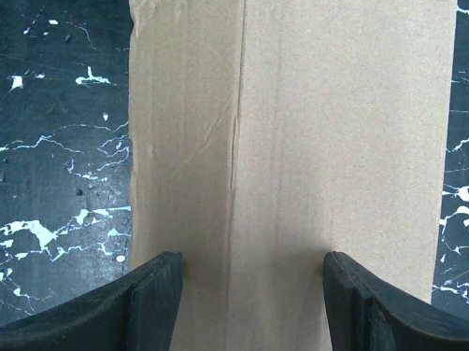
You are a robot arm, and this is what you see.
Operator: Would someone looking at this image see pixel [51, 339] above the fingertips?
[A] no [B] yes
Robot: [A] no
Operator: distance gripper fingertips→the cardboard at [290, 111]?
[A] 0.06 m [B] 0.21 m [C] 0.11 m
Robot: [A] 0.06 m
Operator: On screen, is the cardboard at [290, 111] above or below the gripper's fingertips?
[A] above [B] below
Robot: [A] above
